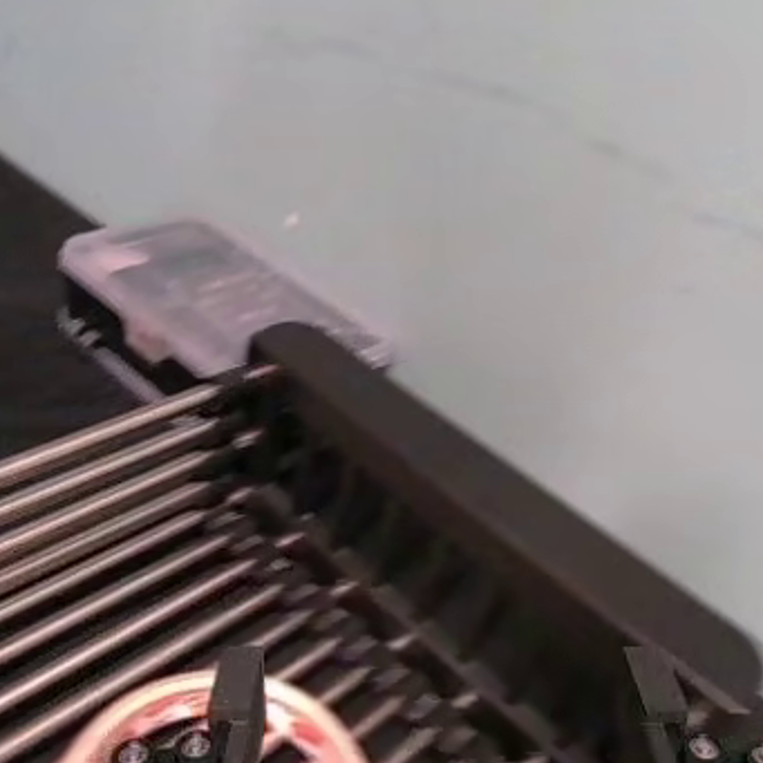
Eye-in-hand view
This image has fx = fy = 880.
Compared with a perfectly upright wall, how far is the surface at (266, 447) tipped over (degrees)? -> around 1 deg
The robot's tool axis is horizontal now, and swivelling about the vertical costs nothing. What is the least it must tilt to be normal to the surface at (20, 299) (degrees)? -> around 90 deg
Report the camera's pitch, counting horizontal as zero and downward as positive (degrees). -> around 33 deg
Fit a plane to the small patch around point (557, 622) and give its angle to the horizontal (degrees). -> around 84 deg
